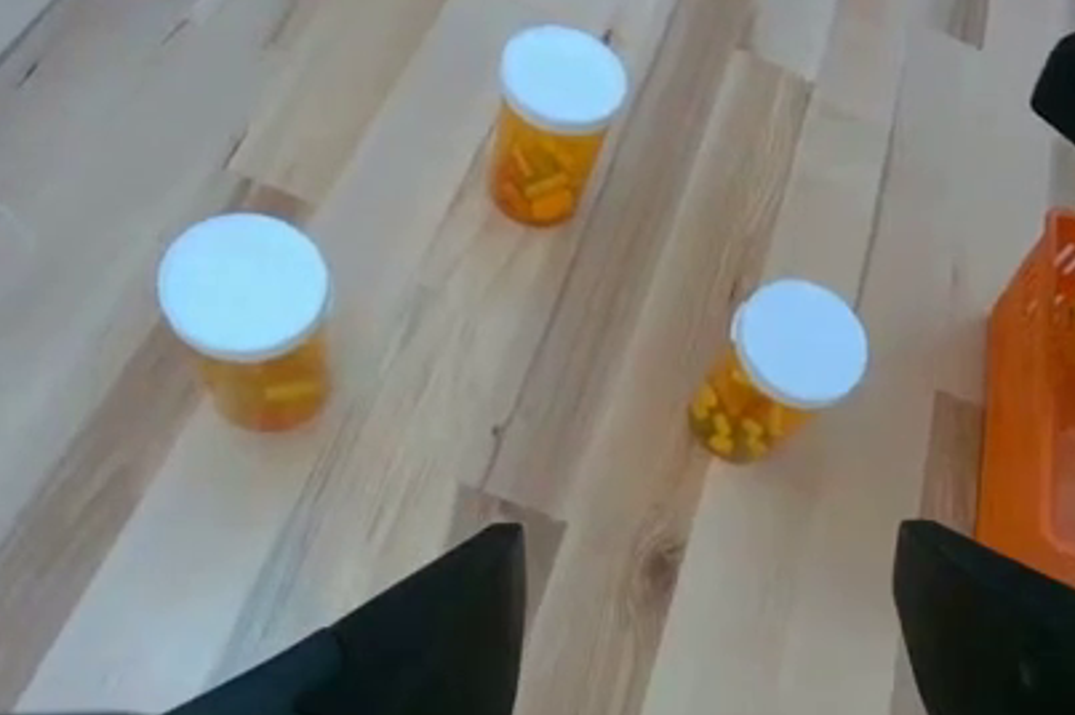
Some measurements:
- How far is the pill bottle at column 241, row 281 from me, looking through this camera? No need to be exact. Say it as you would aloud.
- twenty-four centimetres
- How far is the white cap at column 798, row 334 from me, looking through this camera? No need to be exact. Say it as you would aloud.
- twenty-eight centimetres
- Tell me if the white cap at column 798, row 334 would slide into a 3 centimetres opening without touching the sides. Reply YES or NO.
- NO
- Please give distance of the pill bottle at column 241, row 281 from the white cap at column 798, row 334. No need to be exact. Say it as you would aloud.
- seventeen centimetres
